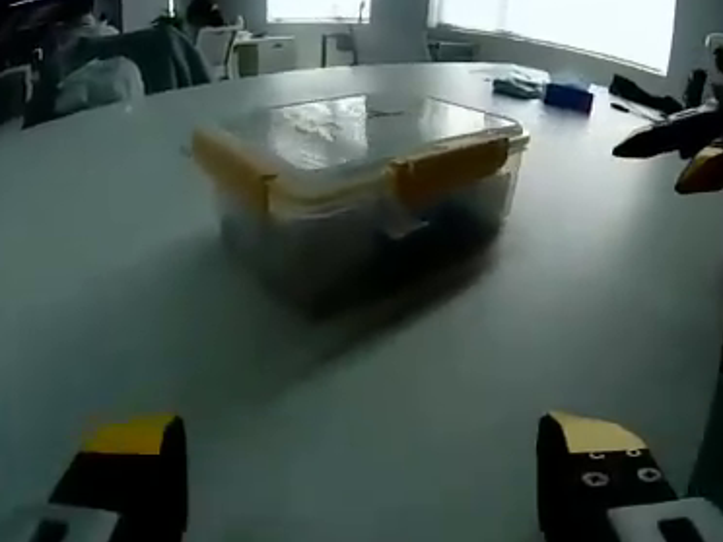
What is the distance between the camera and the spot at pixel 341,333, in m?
Approximately 0.236 m.
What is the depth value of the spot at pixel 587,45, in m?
Approximately 1.873 m.
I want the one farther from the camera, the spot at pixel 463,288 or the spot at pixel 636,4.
The spot at pixel 636,4.
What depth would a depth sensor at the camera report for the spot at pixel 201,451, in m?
Approximately 0.165 m.
